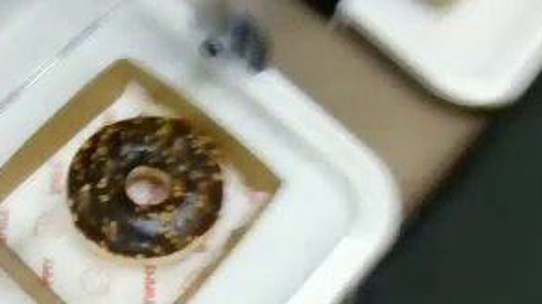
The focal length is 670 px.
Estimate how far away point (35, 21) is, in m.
0.23
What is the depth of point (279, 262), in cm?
40.0
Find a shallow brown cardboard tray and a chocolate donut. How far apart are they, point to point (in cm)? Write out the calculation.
Shallow brown cardboard tray: at (106, 87), depth ≈ 40.7 cm
Chocolate donut: at (163, 152), depth ≈ 38.6 cm
Difference across the image ≈ 5.7 cm
Depth difference = 40.7 - 38.6 = 2.1 cm
Total distance = sqrt(difference across the image^2 + depth difference^2) = sqrt(5.7^2 + 2.1^2) = 6.1 cm
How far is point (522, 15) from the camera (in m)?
0.46
